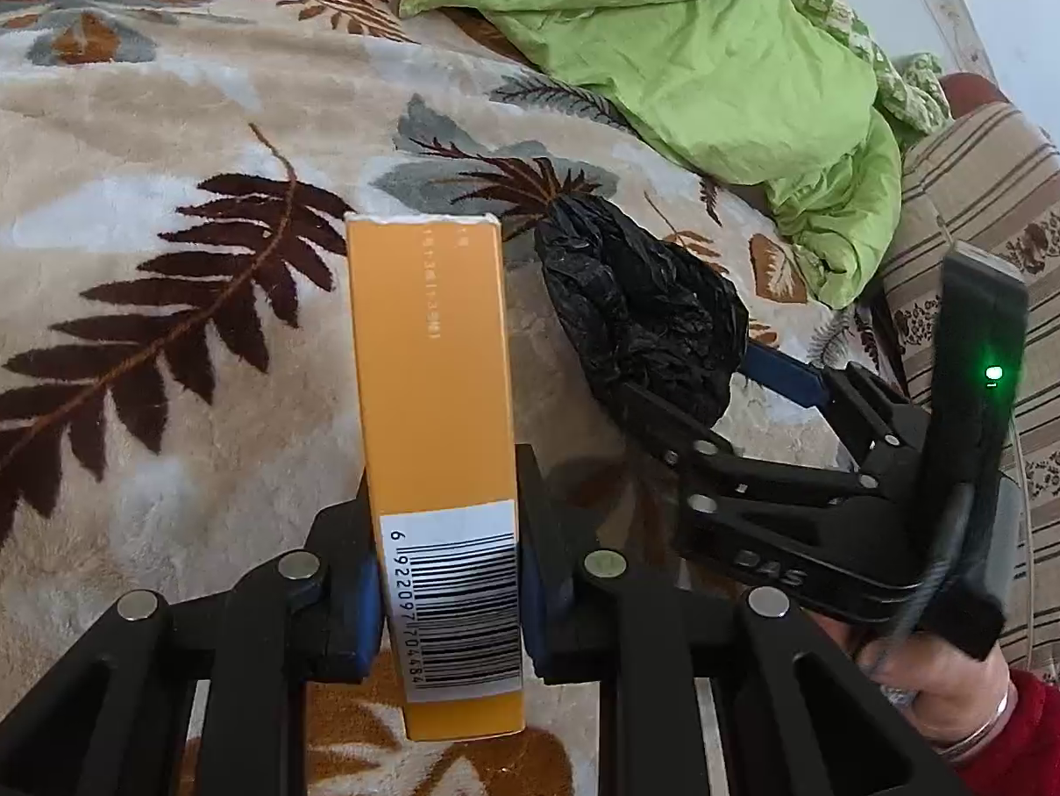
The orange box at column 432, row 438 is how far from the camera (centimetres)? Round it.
~8 cm.

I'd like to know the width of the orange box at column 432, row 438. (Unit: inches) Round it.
~1 in.

